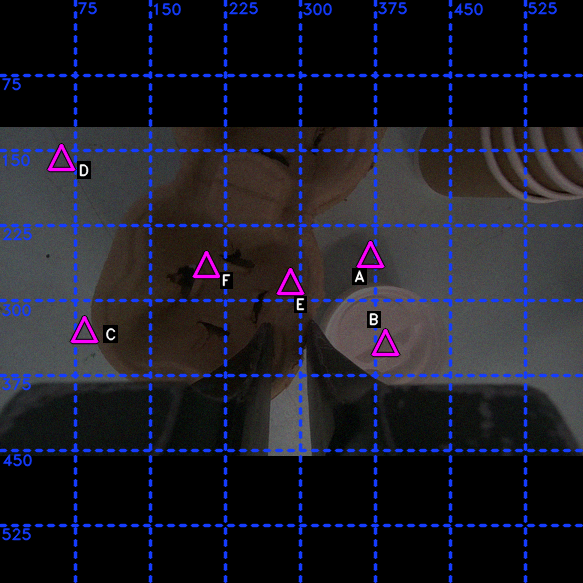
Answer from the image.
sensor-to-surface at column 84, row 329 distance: 23.0 cm
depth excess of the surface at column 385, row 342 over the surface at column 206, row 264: 6.9 cm
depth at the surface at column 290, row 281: 14.8 cm
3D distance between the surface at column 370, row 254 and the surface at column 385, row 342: 7.6 cm
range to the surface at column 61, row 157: 20.3 cm
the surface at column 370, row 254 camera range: 25.4 cm
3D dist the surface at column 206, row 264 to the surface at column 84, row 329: 13.9 cm
